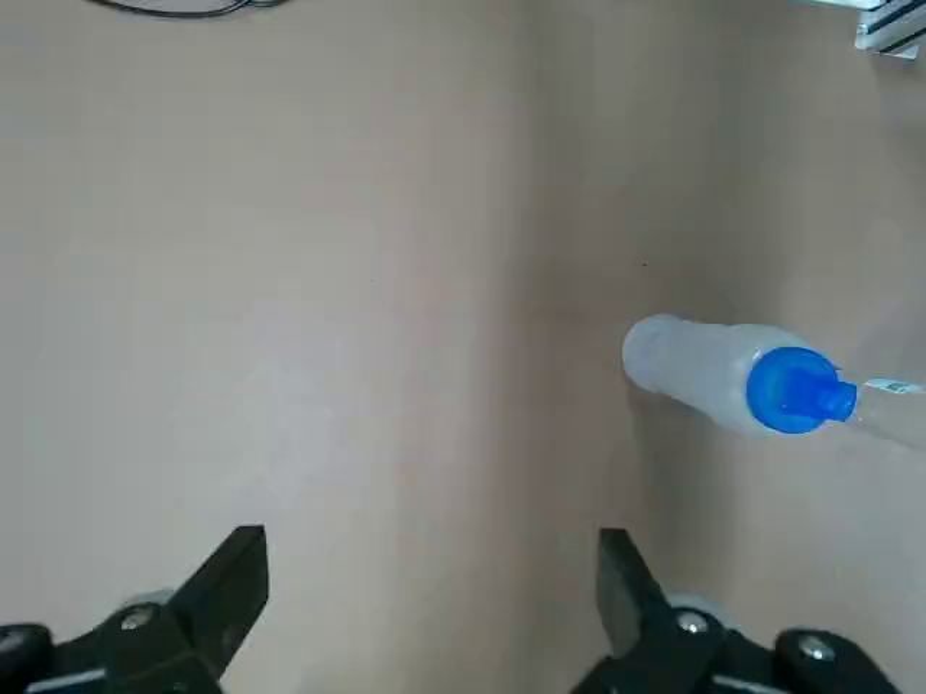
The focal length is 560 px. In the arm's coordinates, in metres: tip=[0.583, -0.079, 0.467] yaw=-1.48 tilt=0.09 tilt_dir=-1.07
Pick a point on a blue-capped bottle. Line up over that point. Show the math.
Blue-capped bottle: pixel (757, 379)
Going straight down, the gripper lands at: (428, 363)
Offset right in the picture ≈ 0.235 m
Offset up in the picture ≈ 0.011 m (measured in the arm's xy plane; from this camera angle, the point appears below the landing spot)
Picture right, in the arm's axes = (cos(yaw), sin(yaw)) = (cos(-1.48), sin(-1.48)) = (0.091, -0.996)
Picture up, in the arm's axes = (-sin(yaw), cos(yaw)) = (0.996, 0.091)
Move = offset right · picture right + offset up · picture up = 0.235 · (0.091, -0.996) + 0.011 · (0.996, 0.091) = (0.032, -0.233) m
Goal = tip + move = (0.583, -0.079) + (0.032, -0.233) = (0.615, -0.312) m
Length of the move = √(0.032² + (-0.233)²) = 0.235 m
Lined up already (within 0.02 m)? 0.235 ≥ 0.02, so no
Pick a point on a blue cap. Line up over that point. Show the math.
Blue cap: pixel (796, 391)
Going straight down, the gripper lands at: (428, 363)
Offset right in the picture ≈ 0.253 m
Offset up in the picture ≈ 0.005 m (measured in the arm's xy plane; from this camera angle, the point appears below the landing spot)
Picture right, in the arm's axes = (cos(yaw), sin(yaw)) = (cos(-1.48), sin(-1.48)) = (0.091, -0.996)
Picture up, in the arm's axes = (-sin(yaw), cos(yaw)) = (0.996, 0.091)
Move = offset right · picture right + offset up · picture up = 0.253 · (0.091, -0.996) + 0.005 · (0.996, 0.091) = (0.028, -0.252) m
Goal = tip + move = (0.583, -0.079) + (0.028, -0.252) = (0.611, -0.331) m
Length of the move = √(0.028² + (-0.252)²) = 0.254 m
Lined up already (within 0.02 m)? 0.254 ≥ 0.02, so no
